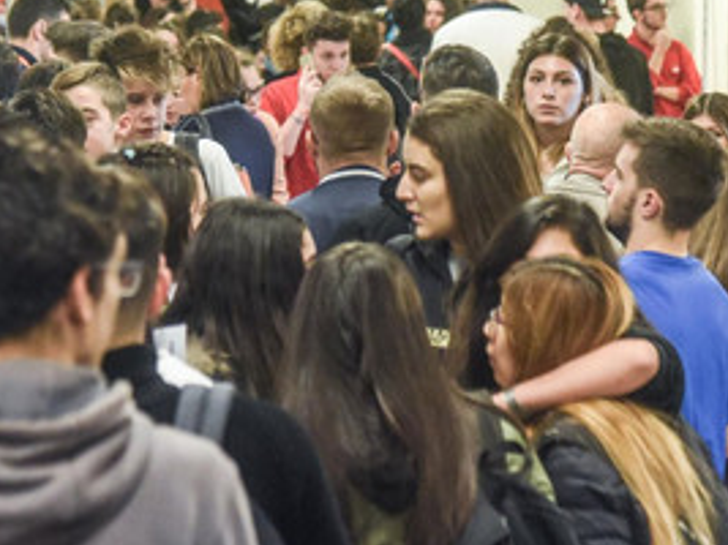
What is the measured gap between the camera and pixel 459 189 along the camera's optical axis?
4710mm

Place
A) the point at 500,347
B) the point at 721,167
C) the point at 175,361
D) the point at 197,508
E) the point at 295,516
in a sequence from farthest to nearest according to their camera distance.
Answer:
the point at 721,167, the point at 500,347, the point at 175,361, the point at 295,516, the point at 197,508

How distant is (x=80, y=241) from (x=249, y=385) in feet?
3.97

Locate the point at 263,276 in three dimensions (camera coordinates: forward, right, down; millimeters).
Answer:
(3309, -147, 6)

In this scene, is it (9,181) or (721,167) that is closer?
(9,181)

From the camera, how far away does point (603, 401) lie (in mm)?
3548

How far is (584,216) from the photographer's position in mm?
4066

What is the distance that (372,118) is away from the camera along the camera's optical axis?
5.30 m

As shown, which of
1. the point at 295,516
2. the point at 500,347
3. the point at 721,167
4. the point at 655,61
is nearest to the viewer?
the point at 295,516

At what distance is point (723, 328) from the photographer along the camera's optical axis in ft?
14.1

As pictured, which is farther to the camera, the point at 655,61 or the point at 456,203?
the point at 655,61

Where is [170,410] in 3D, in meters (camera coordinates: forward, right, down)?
(2.64, -0.23, 0.16)

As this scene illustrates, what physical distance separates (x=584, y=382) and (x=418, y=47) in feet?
24.7

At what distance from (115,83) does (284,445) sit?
337 centimetres

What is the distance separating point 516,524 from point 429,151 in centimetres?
167

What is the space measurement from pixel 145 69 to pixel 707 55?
6.85 m

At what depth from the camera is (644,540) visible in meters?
3.36

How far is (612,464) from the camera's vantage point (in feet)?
11.2

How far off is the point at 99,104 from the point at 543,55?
142 cm

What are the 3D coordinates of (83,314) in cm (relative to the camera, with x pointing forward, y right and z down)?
(211, -26, 4)

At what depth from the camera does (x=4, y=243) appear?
81.9 inches

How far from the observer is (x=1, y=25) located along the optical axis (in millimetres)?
11721
